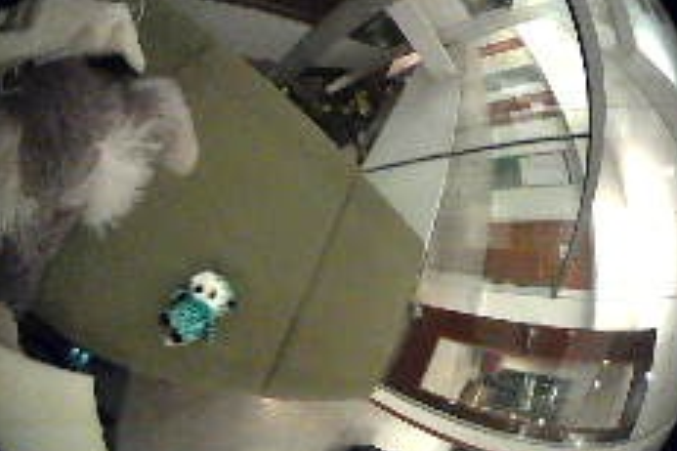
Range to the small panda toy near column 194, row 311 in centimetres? 33.9 centimetres.
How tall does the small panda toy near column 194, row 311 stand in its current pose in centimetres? 9.3 centimetres.
